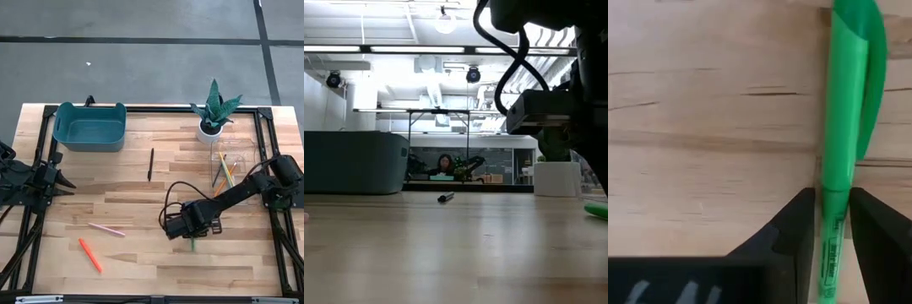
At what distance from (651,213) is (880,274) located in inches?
3.66

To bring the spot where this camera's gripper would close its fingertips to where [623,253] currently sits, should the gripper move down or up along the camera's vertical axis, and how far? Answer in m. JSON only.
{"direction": "down", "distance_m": 0.027}

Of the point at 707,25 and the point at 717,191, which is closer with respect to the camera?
the point at 707,25

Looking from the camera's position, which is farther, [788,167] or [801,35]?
[788,167]

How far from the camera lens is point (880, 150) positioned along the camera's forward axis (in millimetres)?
96

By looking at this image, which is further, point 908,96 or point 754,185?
point 754,185

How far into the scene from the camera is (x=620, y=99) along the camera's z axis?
0.101 meters

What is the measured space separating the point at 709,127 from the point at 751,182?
26 millimetres

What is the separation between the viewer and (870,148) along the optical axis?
9.6 centimetres

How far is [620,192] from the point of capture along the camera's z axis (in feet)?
0.389

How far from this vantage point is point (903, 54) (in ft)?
0.263

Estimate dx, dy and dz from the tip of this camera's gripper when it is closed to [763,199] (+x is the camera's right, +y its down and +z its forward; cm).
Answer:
(-2.8, 0.0, 0.6)

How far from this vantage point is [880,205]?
0.269 ft

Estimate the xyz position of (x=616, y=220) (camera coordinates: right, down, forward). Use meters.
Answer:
(-0.059, 0.028, 0.125)

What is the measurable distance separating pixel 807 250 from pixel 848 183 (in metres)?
0.030

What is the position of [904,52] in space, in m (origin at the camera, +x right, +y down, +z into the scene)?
(0.046, -0.032, 0.080)

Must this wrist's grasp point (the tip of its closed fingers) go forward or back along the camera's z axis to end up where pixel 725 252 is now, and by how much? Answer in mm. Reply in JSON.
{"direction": "forward", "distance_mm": 22}

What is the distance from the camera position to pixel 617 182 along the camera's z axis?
11.7cm

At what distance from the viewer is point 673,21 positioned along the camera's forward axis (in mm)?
87

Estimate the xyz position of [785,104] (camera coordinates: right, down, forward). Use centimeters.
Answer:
(0.9, -1.6, 9.3)

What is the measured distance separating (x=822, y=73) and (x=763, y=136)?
30mm

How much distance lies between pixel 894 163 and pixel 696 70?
3.05 inches

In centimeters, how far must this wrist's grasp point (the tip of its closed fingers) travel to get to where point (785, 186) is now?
2.0

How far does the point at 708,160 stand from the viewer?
10.7 centimetres
